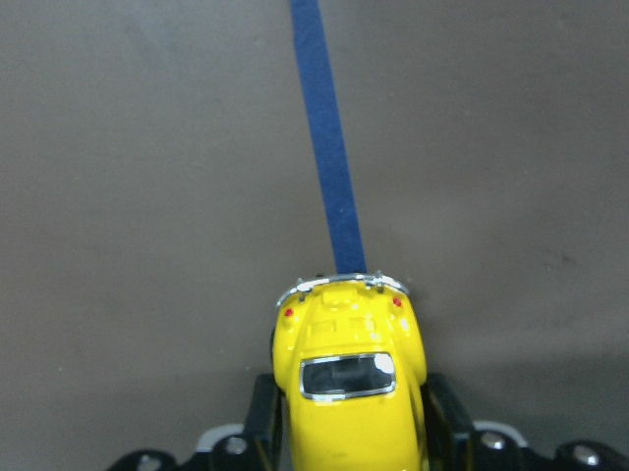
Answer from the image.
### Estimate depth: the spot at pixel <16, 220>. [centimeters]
Roughly 17.1 cm

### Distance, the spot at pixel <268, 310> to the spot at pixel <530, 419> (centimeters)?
Roughly 9.6 cm

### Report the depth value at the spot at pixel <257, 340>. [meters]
Roughly 0.164 m

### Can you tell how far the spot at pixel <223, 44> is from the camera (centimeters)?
Roughly 14.6 cm

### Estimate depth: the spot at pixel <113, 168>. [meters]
Roughly 0.160 m

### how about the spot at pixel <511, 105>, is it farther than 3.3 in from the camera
Yes

